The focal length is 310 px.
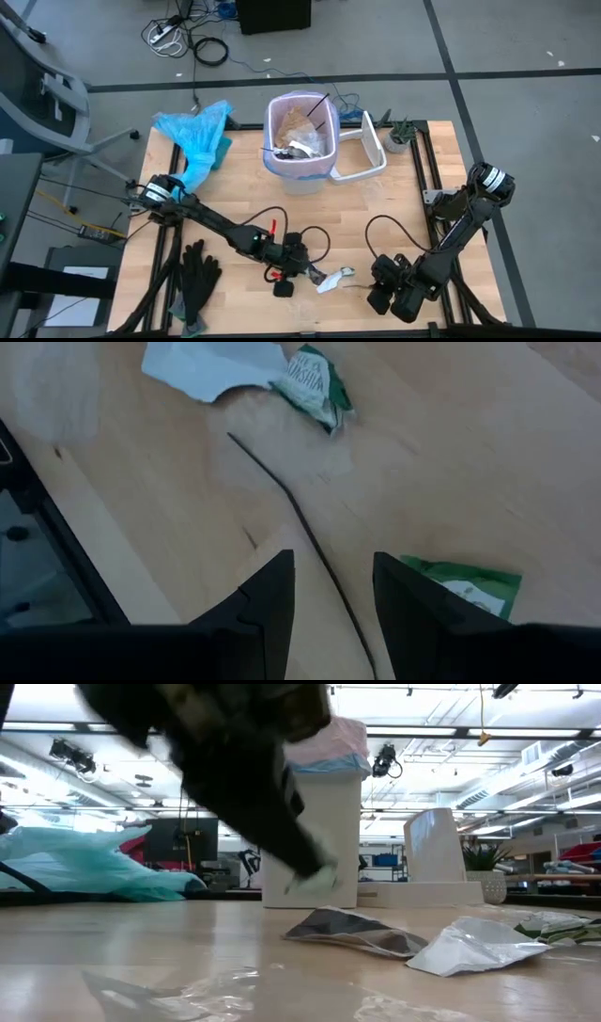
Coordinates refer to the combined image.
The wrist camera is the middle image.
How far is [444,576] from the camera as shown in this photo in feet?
0.432

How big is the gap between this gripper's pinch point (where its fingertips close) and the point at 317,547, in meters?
0.045

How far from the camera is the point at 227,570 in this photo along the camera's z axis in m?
0.168

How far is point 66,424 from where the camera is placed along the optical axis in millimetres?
204

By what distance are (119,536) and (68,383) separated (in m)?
0.113

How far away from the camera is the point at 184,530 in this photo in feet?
0.579

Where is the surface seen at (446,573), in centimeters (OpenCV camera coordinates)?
(6.2, 2.6, 13.2)

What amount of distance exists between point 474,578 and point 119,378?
22.9 centimetres

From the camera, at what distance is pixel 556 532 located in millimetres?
125

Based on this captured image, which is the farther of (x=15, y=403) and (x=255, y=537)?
(x=15, y=403)

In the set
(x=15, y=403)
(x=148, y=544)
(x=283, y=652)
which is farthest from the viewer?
(x=15, y=403)

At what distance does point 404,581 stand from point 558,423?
0.107m

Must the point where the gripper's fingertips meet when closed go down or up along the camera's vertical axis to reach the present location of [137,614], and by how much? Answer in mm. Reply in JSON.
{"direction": "down", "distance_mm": 43}

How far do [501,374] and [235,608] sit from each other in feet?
0.477

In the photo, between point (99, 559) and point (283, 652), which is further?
point (99, 559)

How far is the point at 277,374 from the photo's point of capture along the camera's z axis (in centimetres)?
15.5

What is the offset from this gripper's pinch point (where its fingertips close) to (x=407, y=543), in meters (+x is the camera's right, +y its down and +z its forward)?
(0.038, -0.004, 0.033)

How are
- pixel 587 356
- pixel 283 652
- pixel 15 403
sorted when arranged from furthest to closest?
pixel 15 403, pixel 587 356, pixel 283 652

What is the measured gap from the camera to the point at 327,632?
152mm

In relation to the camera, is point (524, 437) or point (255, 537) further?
point (255, 537)

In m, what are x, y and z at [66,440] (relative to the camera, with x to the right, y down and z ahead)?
(-0.160, -0.049, 0.204)

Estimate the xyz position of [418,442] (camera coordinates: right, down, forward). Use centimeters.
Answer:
(5.3, -3.2, 14.1)

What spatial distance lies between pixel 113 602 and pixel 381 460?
18.2cm

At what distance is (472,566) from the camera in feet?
0.439

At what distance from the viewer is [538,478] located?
0.418ft

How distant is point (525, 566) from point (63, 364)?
0.297 metres

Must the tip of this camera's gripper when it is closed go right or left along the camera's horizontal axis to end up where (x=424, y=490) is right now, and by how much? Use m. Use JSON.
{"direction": "right", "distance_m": 0.045}
